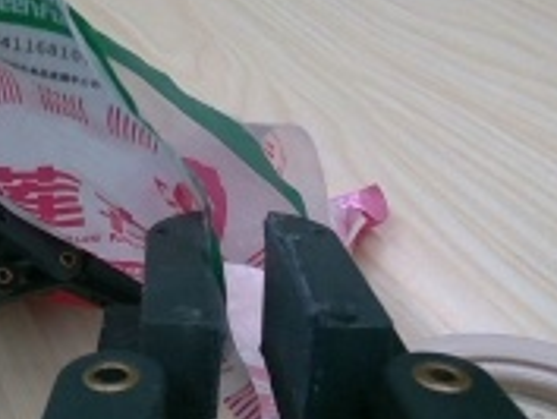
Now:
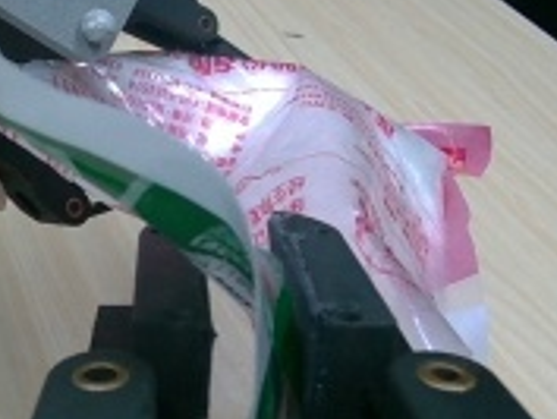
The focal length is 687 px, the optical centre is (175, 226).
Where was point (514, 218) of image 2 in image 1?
out of view
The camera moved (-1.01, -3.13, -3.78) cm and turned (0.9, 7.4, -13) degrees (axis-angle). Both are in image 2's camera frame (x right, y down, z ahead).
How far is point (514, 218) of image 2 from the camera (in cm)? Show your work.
Match in image 1: out of view, so can't triangulate
Estimated depth ≈ 38.8 cm
